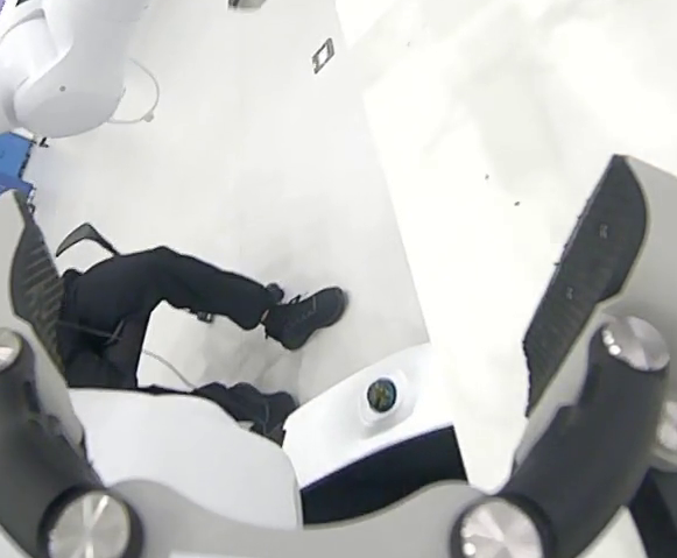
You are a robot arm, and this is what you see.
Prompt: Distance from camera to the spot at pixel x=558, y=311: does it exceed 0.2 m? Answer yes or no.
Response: No.

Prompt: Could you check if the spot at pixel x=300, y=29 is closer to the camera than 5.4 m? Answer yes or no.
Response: Yes.

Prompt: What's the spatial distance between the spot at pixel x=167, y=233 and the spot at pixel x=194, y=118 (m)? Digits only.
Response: 0.784

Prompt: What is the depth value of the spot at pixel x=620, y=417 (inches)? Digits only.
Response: 2.9

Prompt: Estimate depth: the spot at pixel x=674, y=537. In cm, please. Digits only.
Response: 8.0

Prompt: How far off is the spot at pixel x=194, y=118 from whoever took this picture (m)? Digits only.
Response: 3.261

